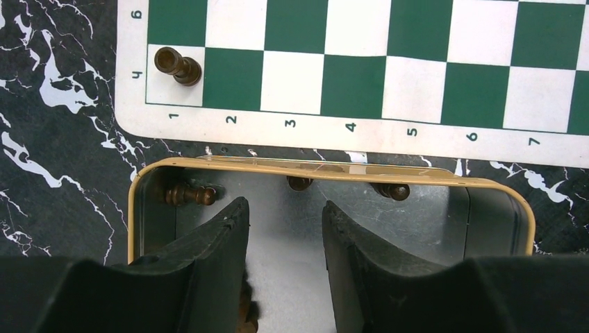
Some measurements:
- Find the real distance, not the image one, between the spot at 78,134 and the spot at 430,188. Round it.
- 23 cm
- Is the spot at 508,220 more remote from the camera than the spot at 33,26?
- no
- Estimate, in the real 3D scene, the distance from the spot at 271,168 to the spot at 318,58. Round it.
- 9 cm
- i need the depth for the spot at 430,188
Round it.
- 18 cm
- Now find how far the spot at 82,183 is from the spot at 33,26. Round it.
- 11 cm
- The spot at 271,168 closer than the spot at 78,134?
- yes
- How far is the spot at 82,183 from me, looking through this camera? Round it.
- 20 cm
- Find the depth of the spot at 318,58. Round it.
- 18 cm
